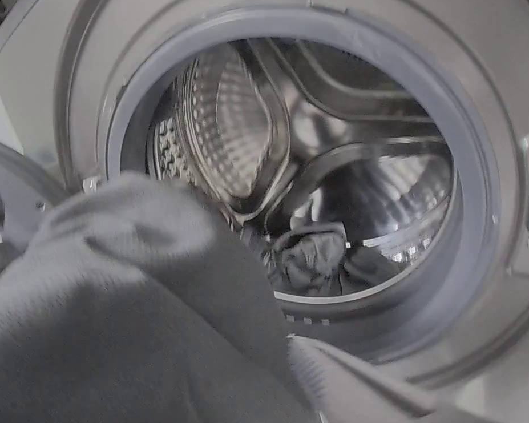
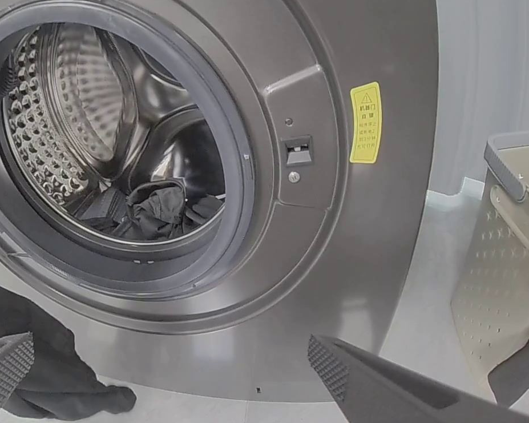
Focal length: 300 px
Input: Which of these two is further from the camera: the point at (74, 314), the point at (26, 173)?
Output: point at (74, 314)
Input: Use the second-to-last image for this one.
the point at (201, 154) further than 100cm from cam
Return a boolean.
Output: False
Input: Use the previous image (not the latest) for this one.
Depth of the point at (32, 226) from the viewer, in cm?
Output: 23.9
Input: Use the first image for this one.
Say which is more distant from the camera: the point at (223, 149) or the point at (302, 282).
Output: point at (223, 149)
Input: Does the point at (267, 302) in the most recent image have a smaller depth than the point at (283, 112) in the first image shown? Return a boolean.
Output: True
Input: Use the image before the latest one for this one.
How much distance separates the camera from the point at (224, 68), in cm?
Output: 47.1
